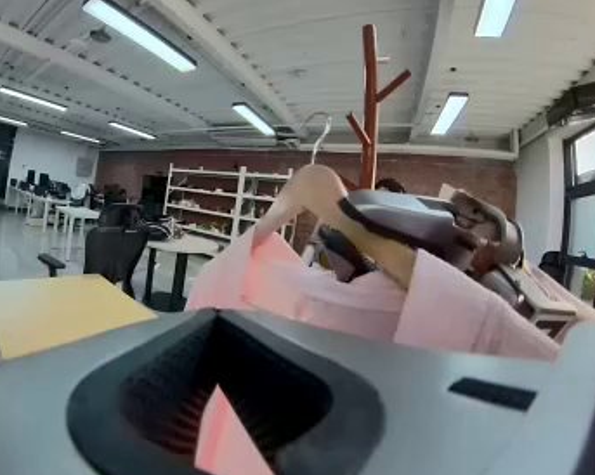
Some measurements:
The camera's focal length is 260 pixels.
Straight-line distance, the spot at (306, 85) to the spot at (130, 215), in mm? 2869
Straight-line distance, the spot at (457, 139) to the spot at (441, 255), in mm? 4930
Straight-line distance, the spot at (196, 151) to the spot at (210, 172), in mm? 748
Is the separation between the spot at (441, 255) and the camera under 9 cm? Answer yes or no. no
